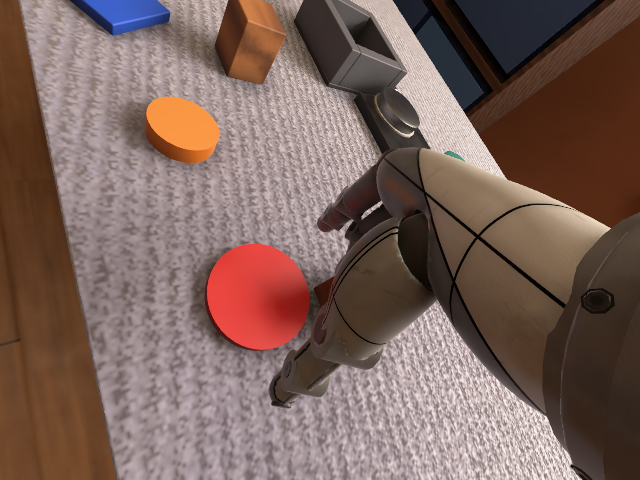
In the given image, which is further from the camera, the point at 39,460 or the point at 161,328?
the point at 39,460

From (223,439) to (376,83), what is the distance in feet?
1.779

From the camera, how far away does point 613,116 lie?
6.800 ft

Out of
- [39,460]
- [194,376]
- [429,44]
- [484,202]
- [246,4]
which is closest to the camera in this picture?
[484,202]

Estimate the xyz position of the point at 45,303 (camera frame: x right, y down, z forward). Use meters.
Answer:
(-0.700, 0.162, 0.727)

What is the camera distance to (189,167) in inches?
10.26

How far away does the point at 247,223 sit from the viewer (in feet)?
0.883

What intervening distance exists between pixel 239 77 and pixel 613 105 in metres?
2.913

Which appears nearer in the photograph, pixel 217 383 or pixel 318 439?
pixel 217 383

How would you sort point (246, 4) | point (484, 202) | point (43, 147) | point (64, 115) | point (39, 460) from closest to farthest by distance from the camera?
point (484, 202) → point (64, 115) → point (246, 4) → point (39, 460) → point (43, 147)

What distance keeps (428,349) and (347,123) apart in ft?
1.128

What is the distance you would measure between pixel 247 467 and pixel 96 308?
142 millimetres

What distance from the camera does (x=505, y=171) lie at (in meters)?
2.625

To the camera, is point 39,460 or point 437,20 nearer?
point 39,460

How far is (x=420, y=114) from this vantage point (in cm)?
64.9

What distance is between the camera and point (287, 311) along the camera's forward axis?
24.4 centimetres

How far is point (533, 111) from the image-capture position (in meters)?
2.407

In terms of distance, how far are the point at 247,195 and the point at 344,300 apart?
0.213m

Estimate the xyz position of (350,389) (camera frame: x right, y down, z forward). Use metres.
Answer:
(0.027, 0.133, 0.254)

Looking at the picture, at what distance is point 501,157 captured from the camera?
263.1cm

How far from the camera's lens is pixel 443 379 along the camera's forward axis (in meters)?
0.324

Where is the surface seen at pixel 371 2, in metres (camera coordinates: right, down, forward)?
(0.148, -0.684, 0.821)

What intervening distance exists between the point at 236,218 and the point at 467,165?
21.3 centimetres
